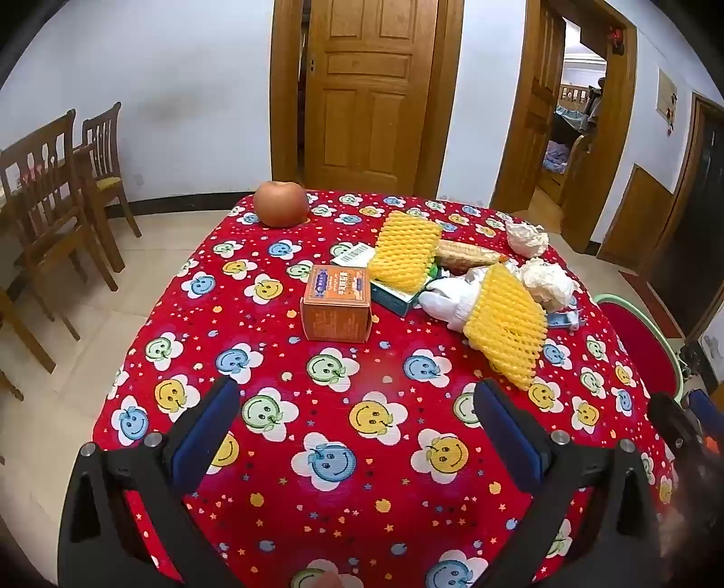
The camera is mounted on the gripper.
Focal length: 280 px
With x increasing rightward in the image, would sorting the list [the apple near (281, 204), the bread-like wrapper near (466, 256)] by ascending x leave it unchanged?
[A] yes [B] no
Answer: [A] yes
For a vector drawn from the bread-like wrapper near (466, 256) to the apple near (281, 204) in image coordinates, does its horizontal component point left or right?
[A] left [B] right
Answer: [A] left
